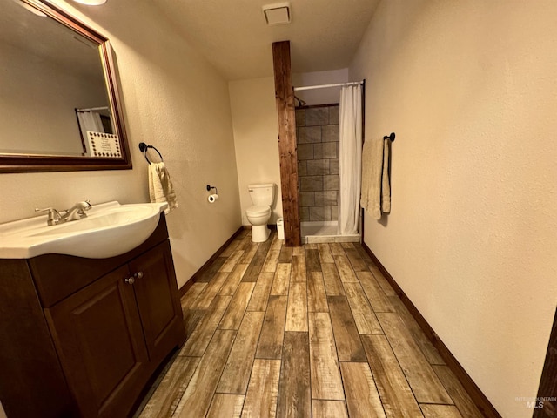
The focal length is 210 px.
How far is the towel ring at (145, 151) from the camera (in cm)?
147.6
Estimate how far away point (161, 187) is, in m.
1.459
